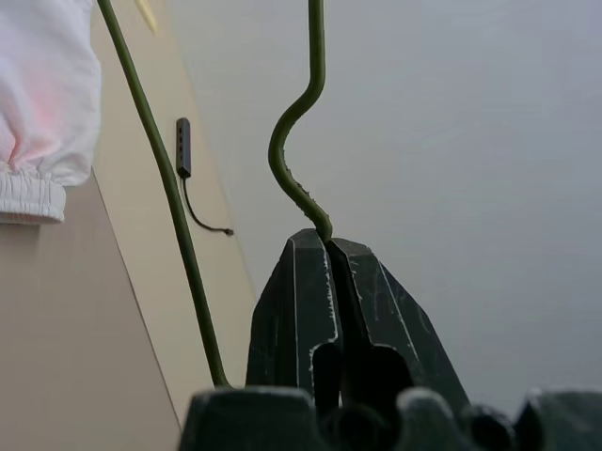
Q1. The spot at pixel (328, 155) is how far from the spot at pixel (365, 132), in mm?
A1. 76 mm

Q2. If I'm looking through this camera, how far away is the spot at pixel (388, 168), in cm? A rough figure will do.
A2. 67 cm

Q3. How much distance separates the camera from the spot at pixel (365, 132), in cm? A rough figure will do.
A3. 67 cm

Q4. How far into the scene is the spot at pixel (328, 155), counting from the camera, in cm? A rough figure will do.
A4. 68 cm

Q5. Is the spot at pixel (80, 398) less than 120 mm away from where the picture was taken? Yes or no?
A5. no

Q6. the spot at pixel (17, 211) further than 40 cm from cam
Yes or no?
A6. no

